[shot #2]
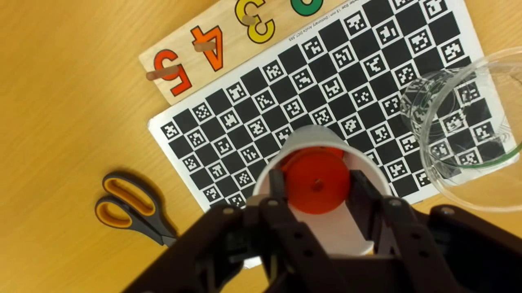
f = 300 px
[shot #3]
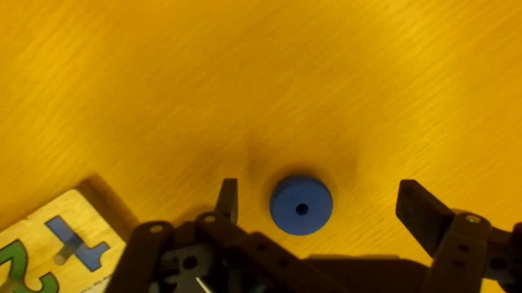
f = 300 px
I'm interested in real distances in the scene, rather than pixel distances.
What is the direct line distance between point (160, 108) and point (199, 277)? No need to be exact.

4 inches

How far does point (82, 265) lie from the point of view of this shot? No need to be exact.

7 inches

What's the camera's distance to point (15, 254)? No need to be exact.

7 inches

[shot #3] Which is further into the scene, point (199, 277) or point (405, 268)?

point (199, 277)

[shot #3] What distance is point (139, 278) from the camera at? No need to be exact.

3 inches

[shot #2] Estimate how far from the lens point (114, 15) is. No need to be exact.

11 inches

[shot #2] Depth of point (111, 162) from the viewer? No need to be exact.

13 inches

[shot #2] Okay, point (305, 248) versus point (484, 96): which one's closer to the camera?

point (305, 248)

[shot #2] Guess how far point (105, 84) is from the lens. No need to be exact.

12 inches

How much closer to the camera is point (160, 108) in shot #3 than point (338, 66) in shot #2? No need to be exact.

4 inches

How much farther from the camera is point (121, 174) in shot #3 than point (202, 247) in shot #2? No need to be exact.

3 inches

